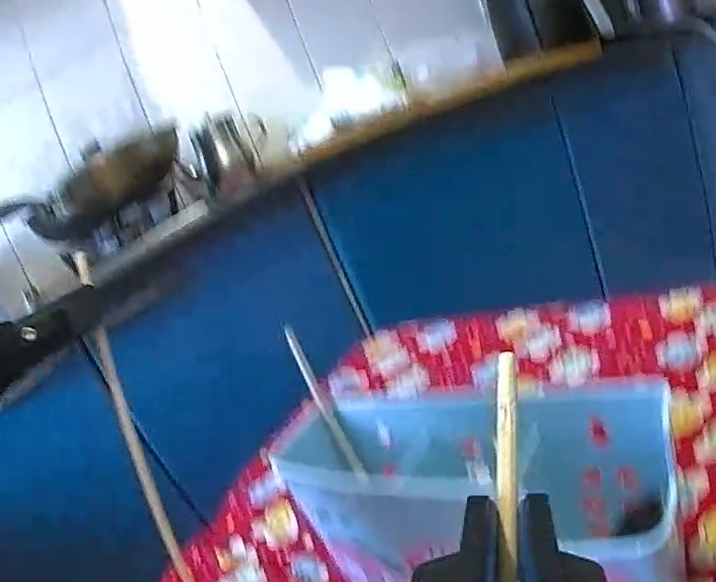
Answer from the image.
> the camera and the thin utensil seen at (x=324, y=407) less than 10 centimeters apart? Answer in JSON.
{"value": false}
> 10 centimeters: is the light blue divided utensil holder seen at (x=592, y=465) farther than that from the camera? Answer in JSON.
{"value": true}
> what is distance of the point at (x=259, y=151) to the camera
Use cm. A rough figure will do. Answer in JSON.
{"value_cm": 121}
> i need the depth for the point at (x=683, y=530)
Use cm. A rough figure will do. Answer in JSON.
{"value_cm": 24}
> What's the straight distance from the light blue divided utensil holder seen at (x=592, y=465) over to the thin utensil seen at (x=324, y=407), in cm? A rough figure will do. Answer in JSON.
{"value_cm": 15}
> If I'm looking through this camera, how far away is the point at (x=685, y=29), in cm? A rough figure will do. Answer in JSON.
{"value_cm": 102}
